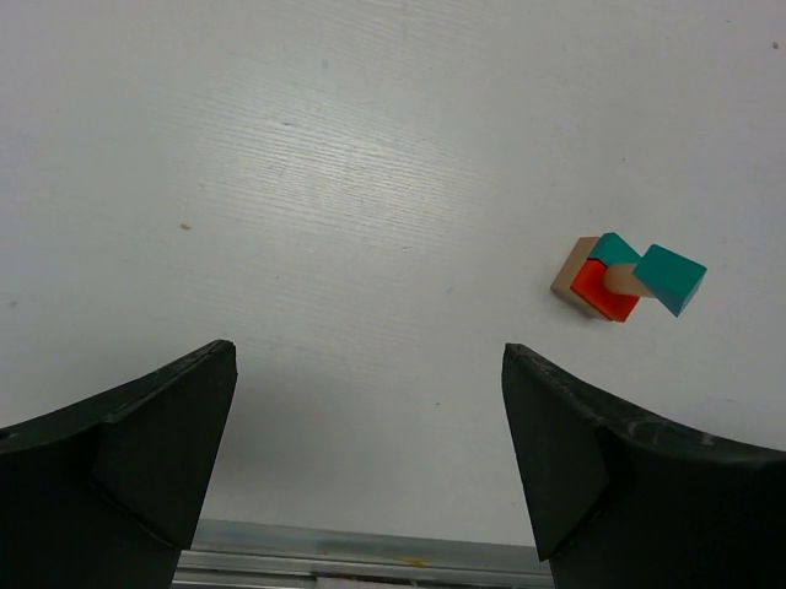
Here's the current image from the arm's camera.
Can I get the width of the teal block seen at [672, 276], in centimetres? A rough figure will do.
4 centimetres
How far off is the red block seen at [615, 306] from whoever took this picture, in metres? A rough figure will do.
0.37 metres
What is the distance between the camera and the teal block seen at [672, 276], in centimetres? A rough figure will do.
31 centimetres
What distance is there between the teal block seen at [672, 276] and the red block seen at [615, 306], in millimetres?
70 millimetres
